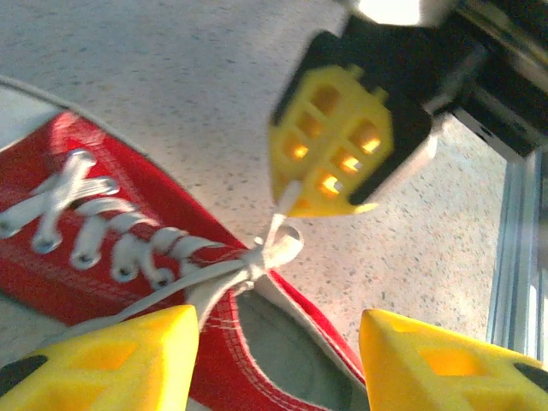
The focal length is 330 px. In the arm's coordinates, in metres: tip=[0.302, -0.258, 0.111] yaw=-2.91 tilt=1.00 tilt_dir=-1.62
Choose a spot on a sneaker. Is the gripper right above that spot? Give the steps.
Sneaker: pixel (94, 247)
Where the gripper would land: (240, 338)
Offset right in the picture ≈ -0.056 m
Offset up in the picture ≈ 0.031 m
Picture right, in the arm's axes = (cos(yaw), sin(yaw)) = (cos(-2.91), sin(-2.91)) = (-0.973, -0.230)
Picture up, in the arm's axes = (-sin(yaw), cos(yaw)) = (0.230, -0.973)
Move = offset right × picture right + offset up × picture up = -0.056 × (-0.973, -0.230) + 0.031 × (0.230, -0.973) = (0.062, -0.017) m
New position = tip + move = (0.302, -0.258) + (0.062, -0.017) = (0.364, -0.275) m
Distance to move = √(0.062² + (-0.017)²) = 0.064 m
Lined up (within 0.02 m)? 0.064 ≥ 0.02, so no
